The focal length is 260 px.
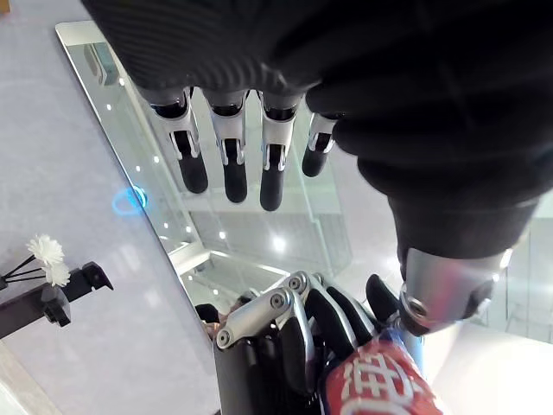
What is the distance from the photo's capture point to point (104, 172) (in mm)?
464

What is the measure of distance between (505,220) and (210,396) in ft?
2.30

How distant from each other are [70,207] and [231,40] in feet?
1.66

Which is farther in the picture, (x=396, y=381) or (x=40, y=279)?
(x=40, y=279)

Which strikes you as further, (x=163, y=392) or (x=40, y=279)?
(x=163, y=392)

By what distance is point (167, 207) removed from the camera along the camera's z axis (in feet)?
1.75

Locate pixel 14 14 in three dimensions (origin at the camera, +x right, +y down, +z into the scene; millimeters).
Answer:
(-416, -305, 383)

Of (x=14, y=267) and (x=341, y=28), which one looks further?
(x=14, y=267)

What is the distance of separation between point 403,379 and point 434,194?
0.08m

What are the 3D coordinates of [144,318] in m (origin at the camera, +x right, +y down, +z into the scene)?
(-0.270, 0.202, 0.502)

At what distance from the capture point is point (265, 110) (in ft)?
0.46

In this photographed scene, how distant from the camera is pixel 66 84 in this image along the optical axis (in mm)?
428

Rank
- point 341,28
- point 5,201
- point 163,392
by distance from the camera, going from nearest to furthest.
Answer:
1. point 341,28
2. point 5,201
3. point 163,392

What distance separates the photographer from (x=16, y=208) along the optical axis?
15.28 inches

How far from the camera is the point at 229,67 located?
0.07 metres

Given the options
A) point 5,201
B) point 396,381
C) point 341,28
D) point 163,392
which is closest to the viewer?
point 341,28

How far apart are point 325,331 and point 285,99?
0.11 meters

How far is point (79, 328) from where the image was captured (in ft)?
1.44

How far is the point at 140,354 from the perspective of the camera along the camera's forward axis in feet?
1.63

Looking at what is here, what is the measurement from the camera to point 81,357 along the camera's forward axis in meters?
0.44

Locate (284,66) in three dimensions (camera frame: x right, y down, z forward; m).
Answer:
(0.000, -0.037, 0.065)

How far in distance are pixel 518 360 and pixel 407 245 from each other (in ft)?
6.97

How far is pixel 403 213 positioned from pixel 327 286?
97 mm
